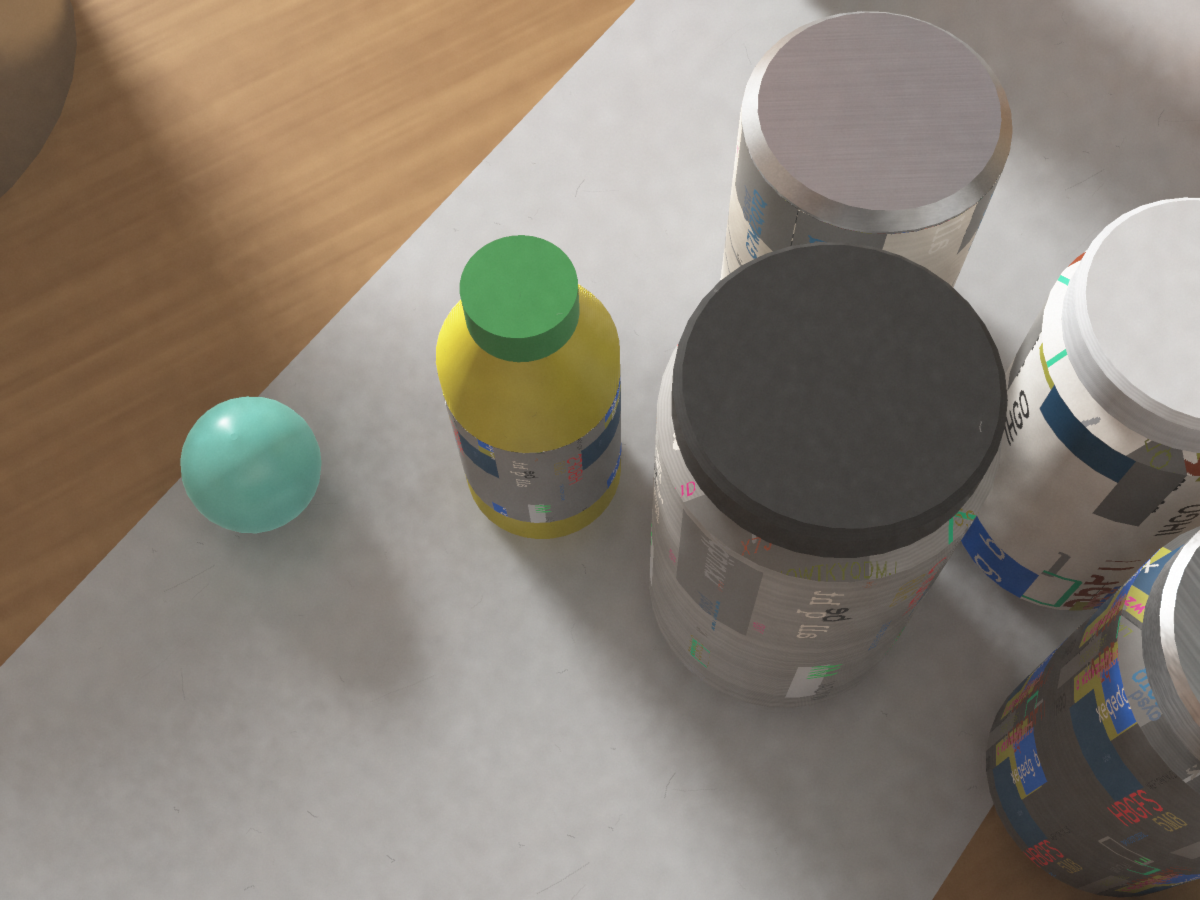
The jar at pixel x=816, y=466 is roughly 3.0 in across.
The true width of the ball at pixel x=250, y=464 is 1.6 in.
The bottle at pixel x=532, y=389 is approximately 1.9 in in width.
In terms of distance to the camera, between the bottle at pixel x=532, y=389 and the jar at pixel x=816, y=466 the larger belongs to the bottle.
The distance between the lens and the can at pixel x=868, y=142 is 14.7 in.
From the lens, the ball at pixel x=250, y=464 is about 16.3 in away.
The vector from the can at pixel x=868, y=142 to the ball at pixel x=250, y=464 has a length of 7.9 in.
